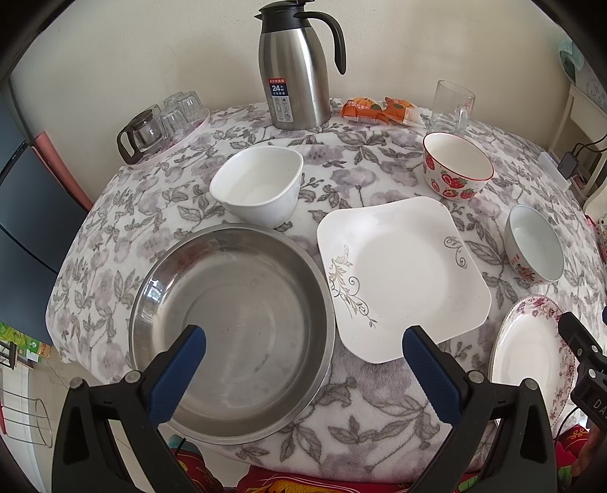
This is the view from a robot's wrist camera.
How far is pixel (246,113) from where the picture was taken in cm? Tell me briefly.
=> Pixel (246,113) lies at roughly 49.1 cm from the camera.
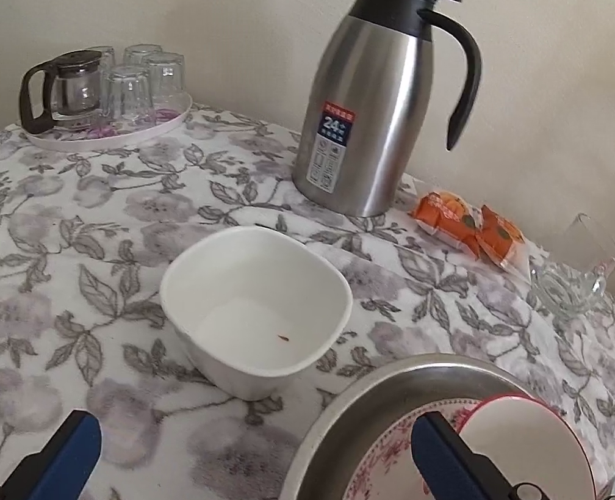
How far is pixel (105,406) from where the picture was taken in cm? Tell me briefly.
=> Pixel (105,406) lies at roughly 19.9 cm from the camera.
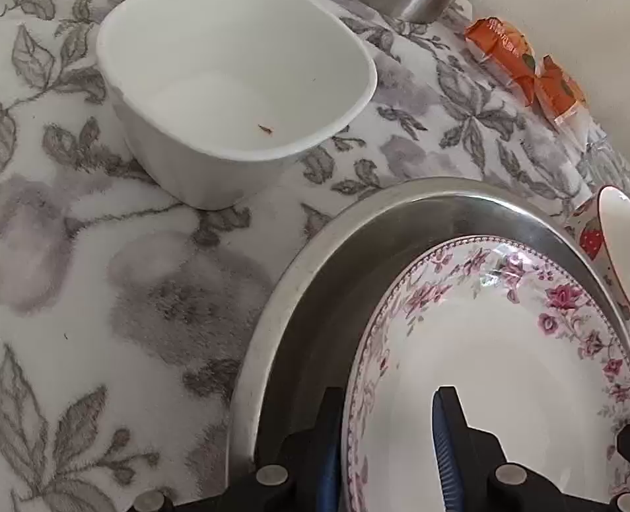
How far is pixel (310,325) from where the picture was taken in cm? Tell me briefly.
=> Pixel (310,325) lies at roughly 11.8 cm from the camera.
